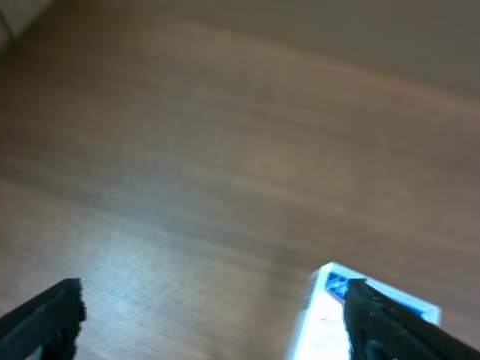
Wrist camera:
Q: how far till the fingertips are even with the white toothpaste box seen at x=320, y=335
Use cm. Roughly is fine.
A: 8 cm.
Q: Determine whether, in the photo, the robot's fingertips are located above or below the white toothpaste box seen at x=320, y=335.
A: Above.
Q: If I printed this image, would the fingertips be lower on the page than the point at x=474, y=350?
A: No.
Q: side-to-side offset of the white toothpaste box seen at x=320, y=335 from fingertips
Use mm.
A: Right 70 mm.
